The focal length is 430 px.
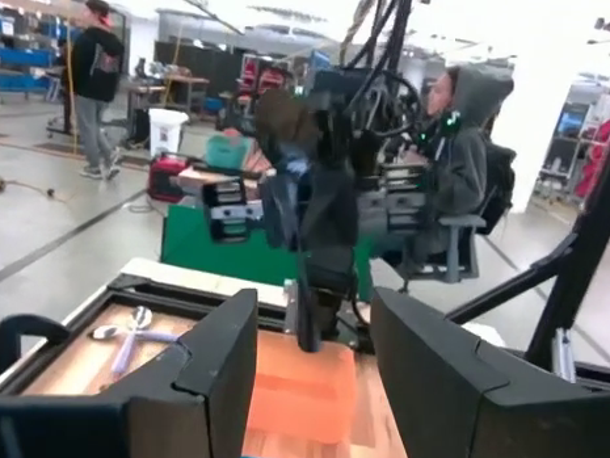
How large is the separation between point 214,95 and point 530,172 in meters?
3.840

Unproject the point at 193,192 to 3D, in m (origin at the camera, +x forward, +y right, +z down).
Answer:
(1.736, -0.463, -0.152)

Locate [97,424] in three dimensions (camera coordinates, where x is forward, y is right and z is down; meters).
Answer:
(0.033, -0.017, 0.016)

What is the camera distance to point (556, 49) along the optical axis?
15.238 ft

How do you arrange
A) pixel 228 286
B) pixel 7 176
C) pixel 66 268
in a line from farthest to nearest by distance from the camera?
pixel 7 176
pixel 66 268
pixel 228 286

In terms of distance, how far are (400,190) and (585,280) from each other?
47.4 cm

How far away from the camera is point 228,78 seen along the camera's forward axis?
510.8cm

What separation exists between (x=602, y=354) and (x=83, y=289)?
121.66 inches

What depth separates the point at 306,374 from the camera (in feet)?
1.954

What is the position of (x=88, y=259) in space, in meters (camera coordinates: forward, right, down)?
(2.727, -1.438, 0.200)

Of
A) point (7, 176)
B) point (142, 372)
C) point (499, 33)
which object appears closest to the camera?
point (142, 372)

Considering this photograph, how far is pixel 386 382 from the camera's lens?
9.5cm

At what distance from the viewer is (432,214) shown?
35.6 cm

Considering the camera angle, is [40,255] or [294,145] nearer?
[294,145]

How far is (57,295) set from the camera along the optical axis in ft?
7.438

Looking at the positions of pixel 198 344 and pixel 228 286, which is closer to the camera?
pixel 198 344

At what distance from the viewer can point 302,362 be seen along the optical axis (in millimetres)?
594

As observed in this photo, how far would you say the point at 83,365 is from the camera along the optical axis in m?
0.566

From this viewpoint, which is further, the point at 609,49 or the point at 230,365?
the point at 609,49

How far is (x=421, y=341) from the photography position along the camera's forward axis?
77 mm

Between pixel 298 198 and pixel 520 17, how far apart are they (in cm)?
532.8

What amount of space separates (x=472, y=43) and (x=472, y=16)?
278mm

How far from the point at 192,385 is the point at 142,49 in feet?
18.895
